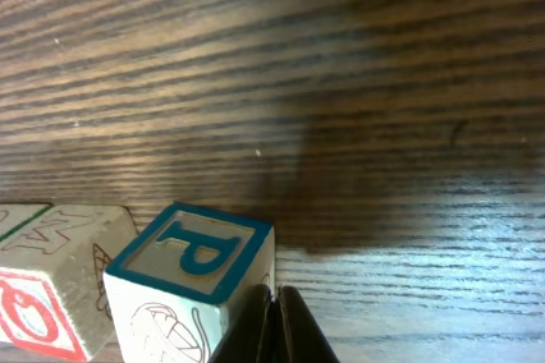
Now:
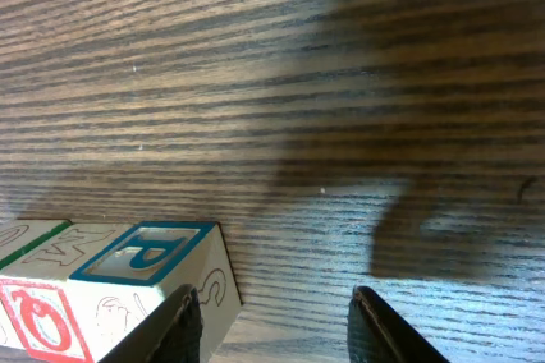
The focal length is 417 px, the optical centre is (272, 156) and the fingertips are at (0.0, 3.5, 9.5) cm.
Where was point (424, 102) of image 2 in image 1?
[345, 49]
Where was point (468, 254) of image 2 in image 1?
[409, 208]
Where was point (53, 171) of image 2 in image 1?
out of view
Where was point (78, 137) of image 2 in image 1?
[15, 118]
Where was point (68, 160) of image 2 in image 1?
[10, 143]
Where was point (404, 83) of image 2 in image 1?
[324, 30]
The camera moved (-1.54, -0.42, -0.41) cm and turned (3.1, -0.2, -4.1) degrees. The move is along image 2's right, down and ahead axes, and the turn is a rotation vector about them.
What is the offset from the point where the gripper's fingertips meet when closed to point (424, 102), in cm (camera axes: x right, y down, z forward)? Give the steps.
Same point in image 1: (345, 49)
Lens distortion: small
Corrected for the turn = (345, 49) rotated by (-3.1, 0.2, 4.1) degrees = (352, 78)
Parallax in x = 352 - 424 = -72 px
Pixels from centre = 352 - 272 = 80 px
Depth = (focal length · move right - pixels from centre · move ahead) / parallax = (417 · (-1.54) - 80 · (-0.41)) / (-72) = (-642.18 - (-32.8)) / (-72) = -609.38 / (-72) = 8.5 cm
Right of the camera = (x - centre x) · depth / focal length = (424 - 272) · 8.5 / 417 = 3.1 cm
Down from the camera = (y - centre y) · depth / focal length = (102 - 156) · 8.5 / 417 = -1.1 cm
From the fingertips = (right, down, depth) - fingertips = (3.1, -1.1, 8.5) - (0.0, 3.5, 9.5) = (3.1, -4.6, -1.0) cm
Would the fingertips close on that exact spot? no
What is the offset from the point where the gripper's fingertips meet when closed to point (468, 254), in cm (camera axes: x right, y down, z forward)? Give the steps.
Same point in image 1: (409, 208)
Lens distortion: small
Corrected for the turn = (409, 208) rotated by (-3.1, 0.2, 4.1) degrees = (407, 241)
Parallax in x = 407 - 468 = -61 px
Pixels from centre = 407 - 272 = 135 px
Depth = (focal length · move right - pixels from centre · move ahead) / parallax = (417 · (-1.54) - 135 · (-0.41)) / (-61) = (-642.18 - (-55.35)) / (-61) = -586.83 / (-61) = 9.6 cm
Right of the camera = (x - centre x) · depth / focal length = (468 - 272) · 9.6 / 417 = 4.5 cm
Down from the camera = (y - centre y) · depth / focal length = (254 - 156) · 9.6 / 417 = 2.3 cm
From the fingertips = (right, down, depth) - fingertips = (4.5, 2.3, 9.6) - (0.0, 3.5, 9.5) = (4.5, -1.2, 0.1) cm
Would the fingertips close on that exact spot? maybe
